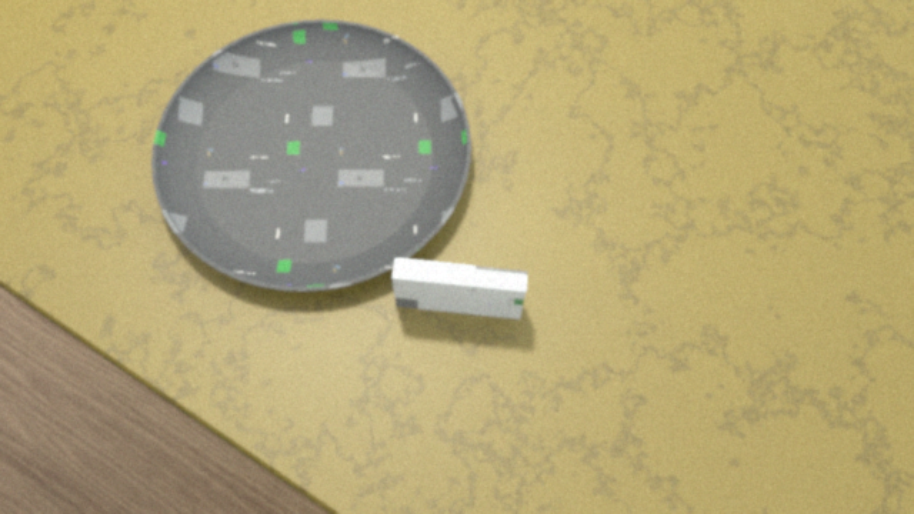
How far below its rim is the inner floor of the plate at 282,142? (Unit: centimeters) about 1.6 cm
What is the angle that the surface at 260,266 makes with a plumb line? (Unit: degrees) about 64°
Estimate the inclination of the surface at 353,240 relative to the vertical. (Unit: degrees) about 90°
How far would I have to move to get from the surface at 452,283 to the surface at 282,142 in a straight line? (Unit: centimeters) about 18.8 cm
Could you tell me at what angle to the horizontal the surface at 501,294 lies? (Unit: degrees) about 88°
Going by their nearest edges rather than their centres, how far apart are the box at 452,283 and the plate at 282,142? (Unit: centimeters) about 0.8 cm
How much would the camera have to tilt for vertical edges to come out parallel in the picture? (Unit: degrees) about 65°
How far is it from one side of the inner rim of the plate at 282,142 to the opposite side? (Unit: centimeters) about 22.1 cm
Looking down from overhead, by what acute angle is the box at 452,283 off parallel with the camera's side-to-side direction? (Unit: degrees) about 6°
